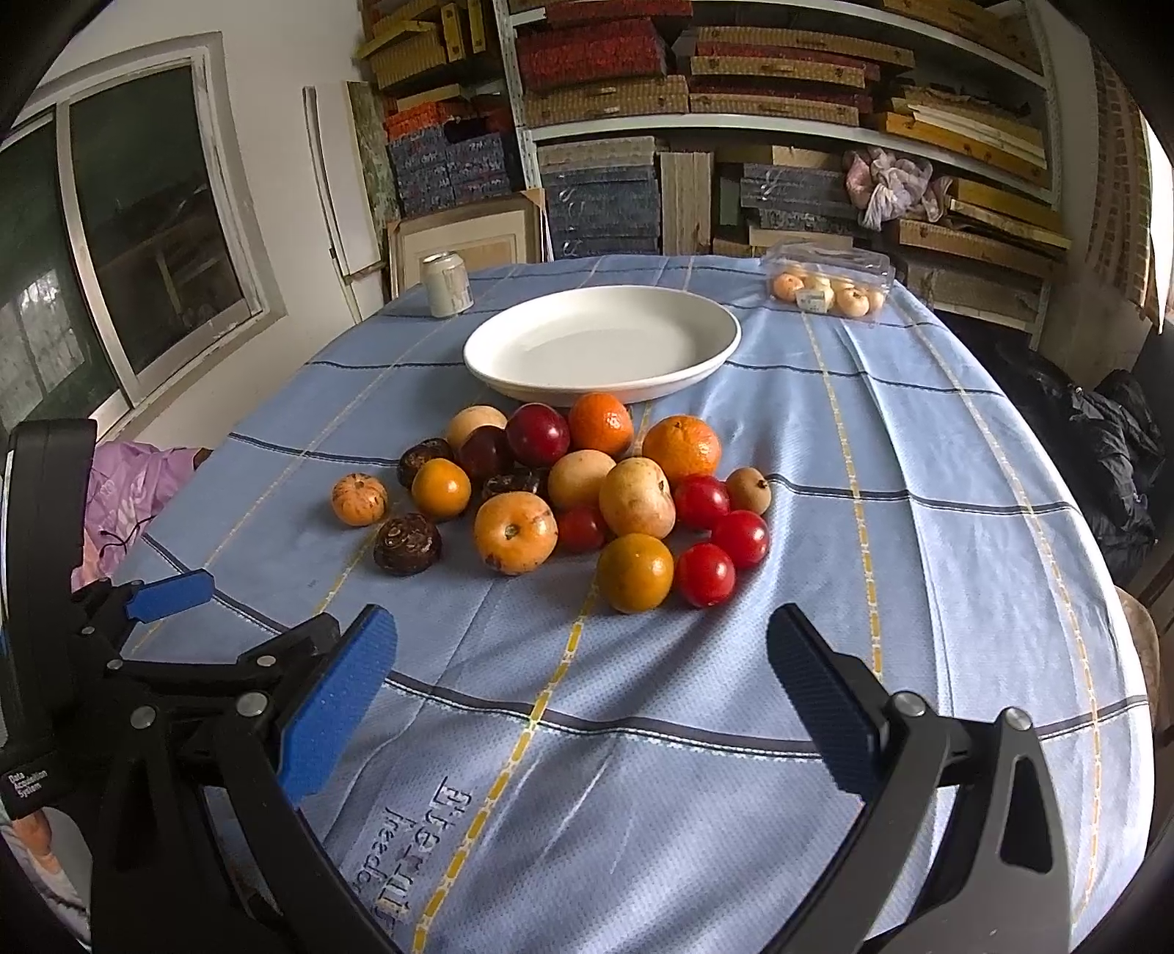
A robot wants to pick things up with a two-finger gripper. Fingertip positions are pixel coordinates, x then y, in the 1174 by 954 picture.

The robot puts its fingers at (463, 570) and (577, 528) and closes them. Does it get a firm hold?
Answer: Yes

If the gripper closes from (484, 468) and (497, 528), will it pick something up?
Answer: No

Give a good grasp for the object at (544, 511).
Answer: [[460, 564], [582, 532]]

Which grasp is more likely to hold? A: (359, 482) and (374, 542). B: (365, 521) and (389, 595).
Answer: A

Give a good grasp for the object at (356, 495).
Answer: [[330, 532], [400, 489]]

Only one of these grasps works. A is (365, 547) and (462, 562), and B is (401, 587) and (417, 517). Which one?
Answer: A

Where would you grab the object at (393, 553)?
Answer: [[369, 560], [453, 538]]

